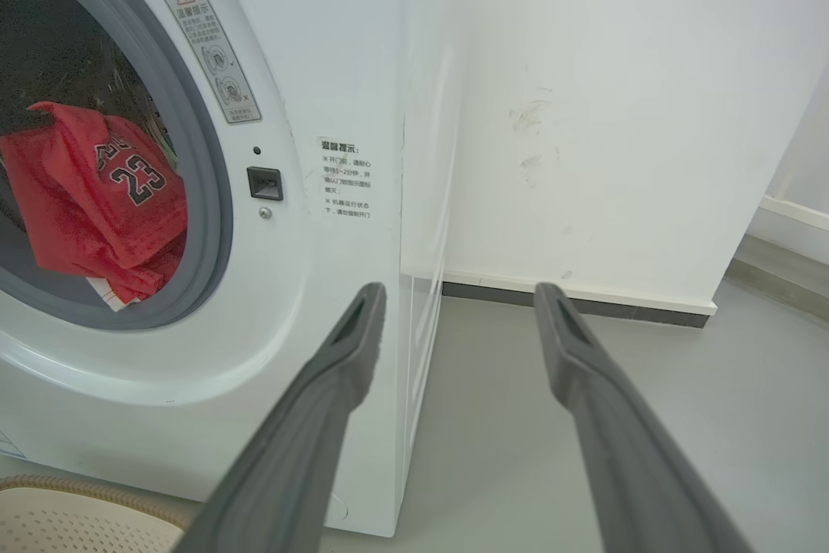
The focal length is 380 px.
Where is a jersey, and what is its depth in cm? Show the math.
Pixel: (95, 200)
Opposite edges: (70, 106), (136, 300)
Size in the image = sqrt((136 - 70)^2 + (300 - 106)^2) = 205 px
True size: about 16.3 cm
Distance from the camera = focal length * true size / size in the image = 380 * 16.3 / 205 = 30.2 cm
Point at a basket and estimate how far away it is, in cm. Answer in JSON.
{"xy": [57, 515], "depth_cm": 39.4}
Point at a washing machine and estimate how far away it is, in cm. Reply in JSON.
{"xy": [325, 307], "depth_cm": 29.3}
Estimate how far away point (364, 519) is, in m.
0.469
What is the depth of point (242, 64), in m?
0.227
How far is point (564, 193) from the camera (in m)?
0.839
